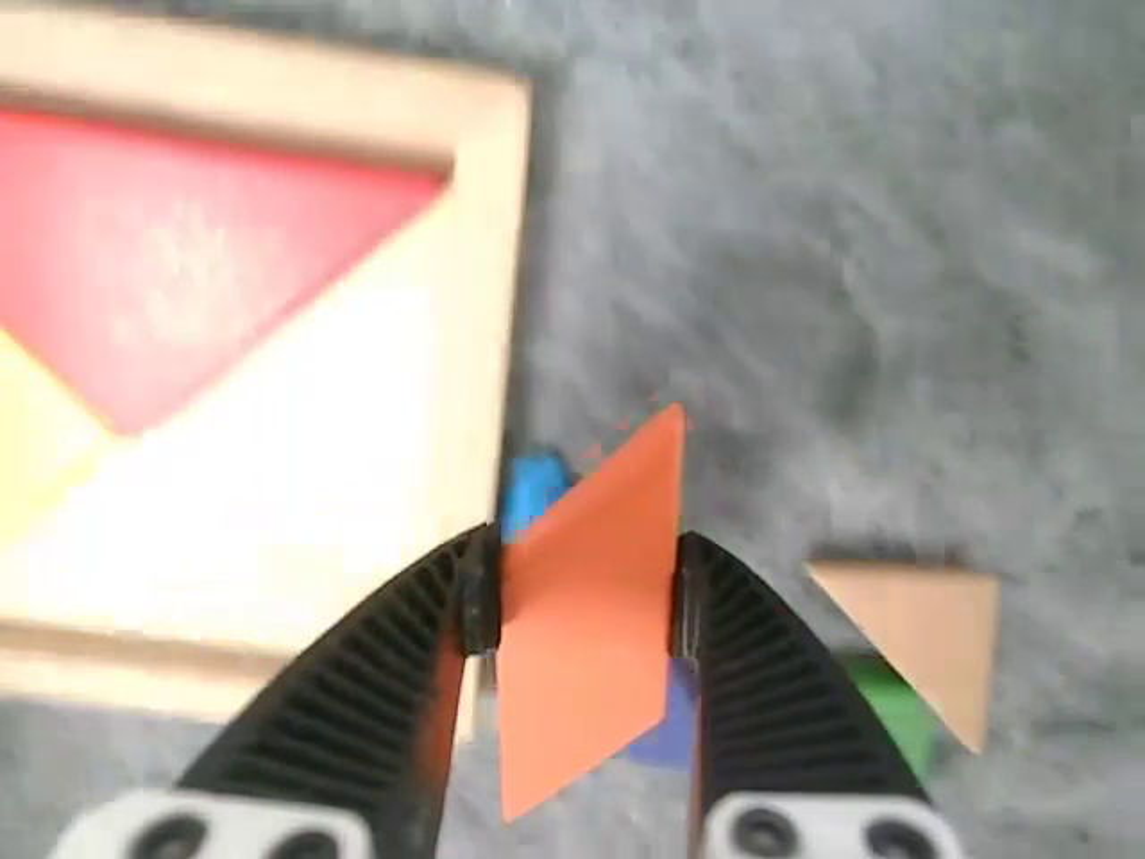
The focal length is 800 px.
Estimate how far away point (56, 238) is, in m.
0.125
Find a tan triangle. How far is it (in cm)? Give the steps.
Position in the image: (922, 636)
Edges: (891, 661), (988, 574)
Span in pixels = √((988 − 891)² + (661 − 574)²) = 130 px
Real span ≈ 2.4 cm
Distance from the camera = focal length × real span / span in pixels = 800 × 2.4 / 130 = 14.8 cm
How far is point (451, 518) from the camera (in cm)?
14.6
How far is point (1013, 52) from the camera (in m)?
0.117
